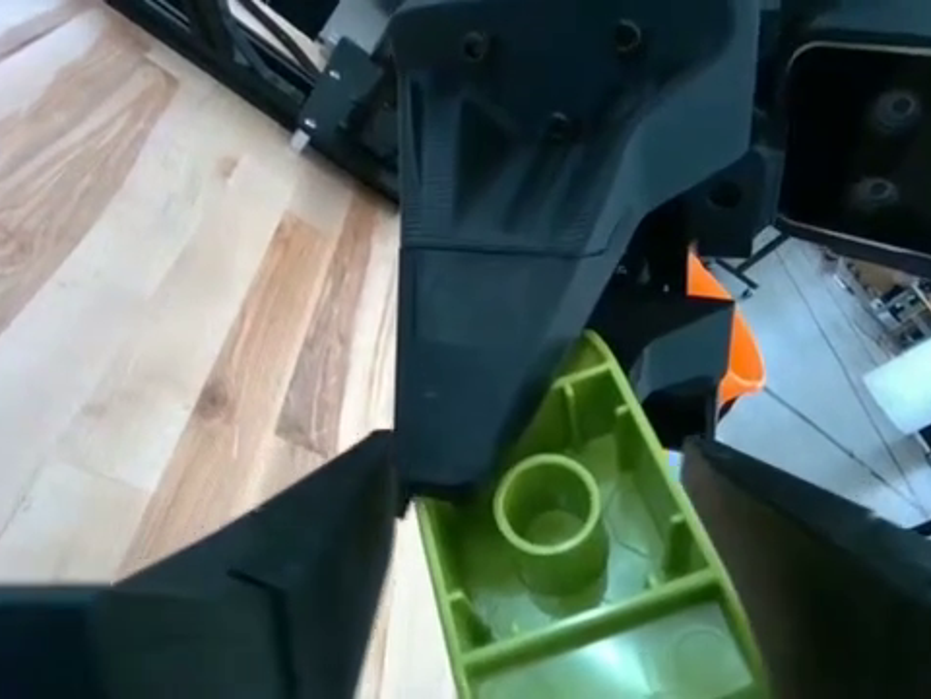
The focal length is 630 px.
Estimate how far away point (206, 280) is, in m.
0.38
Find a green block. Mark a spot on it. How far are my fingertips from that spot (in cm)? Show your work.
Where the fingertips would meet: pixel (544, 461), depth ≈ 10.9 cm
Green block: pixel (588, 604), depth ≈ 8.3 cm
Ahead = object depth - fingertip depth = 8.3 - 10.9 = -2.6 cm
Right of the fingertips ≈ 0.3 cm
Down from the fingertips ≈ 1.4 cm
Distance = √(ahead² + right² + down²) = √((-2.6)² + 0.3² + 1.4²) = 3.0 cm
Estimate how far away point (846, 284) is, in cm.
548.6
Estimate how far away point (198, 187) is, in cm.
41.6
